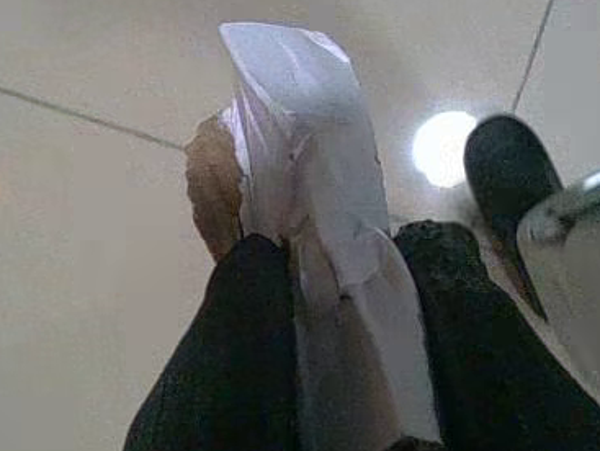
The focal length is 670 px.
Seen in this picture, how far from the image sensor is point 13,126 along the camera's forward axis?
627 mm

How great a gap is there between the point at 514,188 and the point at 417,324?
1.727ft

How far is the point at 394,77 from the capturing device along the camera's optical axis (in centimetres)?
57.5

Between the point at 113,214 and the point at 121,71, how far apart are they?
0.441ft

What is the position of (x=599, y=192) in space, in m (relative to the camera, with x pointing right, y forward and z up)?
(0.113, 0.252, 0.013)

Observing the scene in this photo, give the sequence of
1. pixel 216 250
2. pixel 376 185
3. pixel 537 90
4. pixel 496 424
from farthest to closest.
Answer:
pixel 537 90 → pixel 216 250 → pixel 376 185 → pixel 496 424

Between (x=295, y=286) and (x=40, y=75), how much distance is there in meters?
0.608

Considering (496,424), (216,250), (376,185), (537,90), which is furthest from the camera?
(537,90)

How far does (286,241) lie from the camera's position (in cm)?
9.0

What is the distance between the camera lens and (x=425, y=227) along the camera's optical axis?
0.272ft

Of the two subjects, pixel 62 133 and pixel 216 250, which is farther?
pixel 62 133

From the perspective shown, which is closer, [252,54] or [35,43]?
[252,54]

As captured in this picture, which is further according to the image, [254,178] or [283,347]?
[254,178]

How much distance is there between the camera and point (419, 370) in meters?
0.065

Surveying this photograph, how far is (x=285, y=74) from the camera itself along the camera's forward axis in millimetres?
105

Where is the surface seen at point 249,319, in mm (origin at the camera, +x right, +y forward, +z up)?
(-5, 69, -10)

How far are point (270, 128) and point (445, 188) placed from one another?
495 millimetres

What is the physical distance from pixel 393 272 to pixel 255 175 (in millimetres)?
37

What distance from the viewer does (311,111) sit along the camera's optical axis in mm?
99

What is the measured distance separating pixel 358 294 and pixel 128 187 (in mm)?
573

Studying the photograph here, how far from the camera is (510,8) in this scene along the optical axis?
0.558 metres

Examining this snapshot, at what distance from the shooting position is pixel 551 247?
272 millimetres

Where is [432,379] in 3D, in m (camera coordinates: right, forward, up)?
(0.013, 0.065, -0.015)
